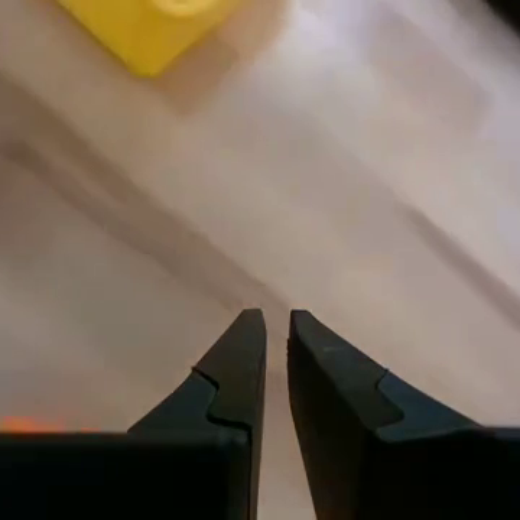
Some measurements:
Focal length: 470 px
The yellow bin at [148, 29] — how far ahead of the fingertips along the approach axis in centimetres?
6.1
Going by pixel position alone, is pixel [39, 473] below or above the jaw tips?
Below.
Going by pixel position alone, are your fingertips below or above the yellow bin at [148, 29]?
Below.
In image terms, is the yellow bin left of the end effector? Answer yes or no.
Yes.
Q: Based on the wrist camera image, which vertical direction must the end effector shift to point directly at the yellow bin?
up
